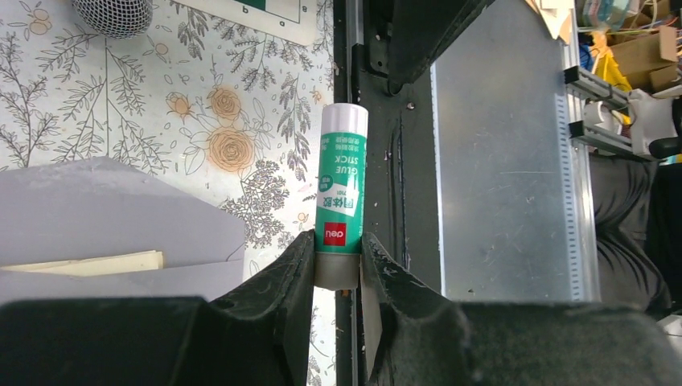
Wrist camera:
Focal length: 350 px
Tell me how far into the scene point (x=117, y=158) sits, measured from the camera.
260 millimeters
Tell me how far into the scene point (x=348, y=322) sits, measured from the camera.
362 millimeters
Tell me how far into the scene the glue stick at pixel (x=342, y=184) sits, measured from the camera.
135 millimeters
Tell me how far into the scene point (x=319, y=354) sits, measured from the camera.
335 millimeters
